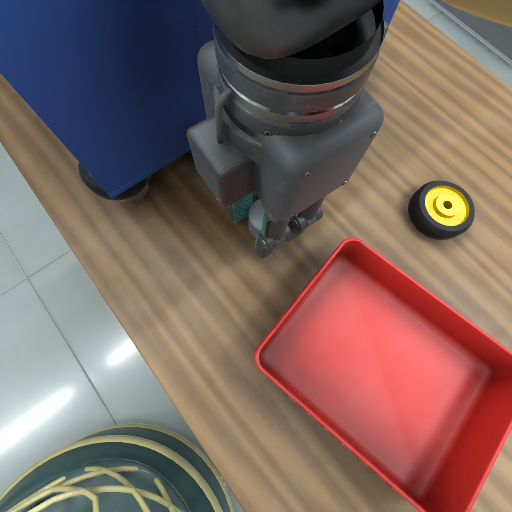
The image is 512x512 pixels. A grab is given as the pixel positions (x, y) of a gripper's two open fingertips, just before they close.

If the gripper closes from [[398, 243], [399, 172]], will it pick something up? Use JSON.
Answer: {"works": false, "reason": "slips"}

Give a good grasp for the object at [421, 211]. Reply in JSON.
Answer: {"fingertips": [[408, 183], [465, 245]]}

